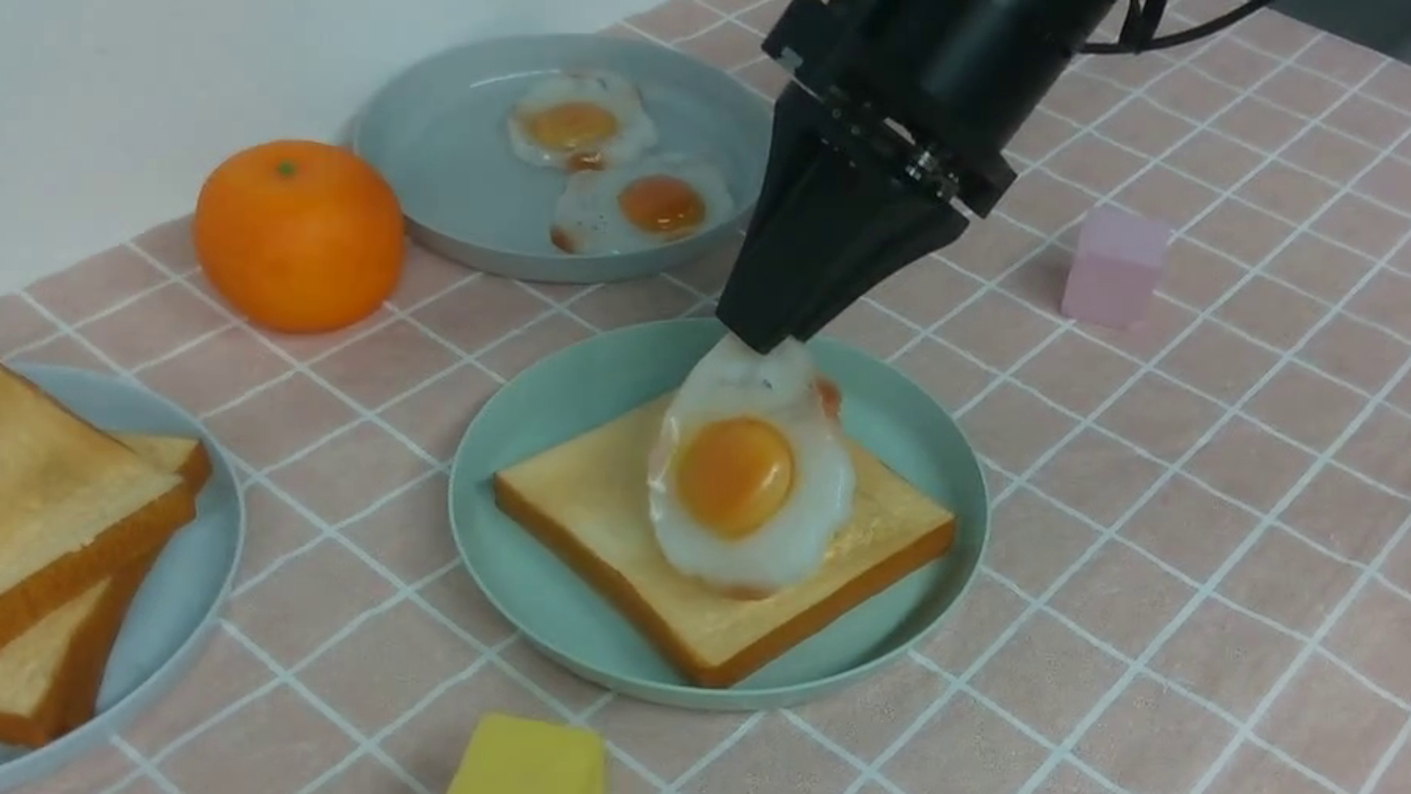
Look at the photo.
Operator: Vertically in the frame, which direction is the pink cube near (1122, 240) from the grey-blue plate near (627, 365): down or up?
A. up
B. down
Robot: A.
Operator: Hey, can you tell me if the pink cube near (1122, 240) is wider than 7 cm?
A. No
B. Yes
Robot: A.
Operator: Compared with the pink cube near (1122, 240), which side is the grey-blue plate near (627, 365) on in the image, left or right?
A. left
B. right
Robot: A.
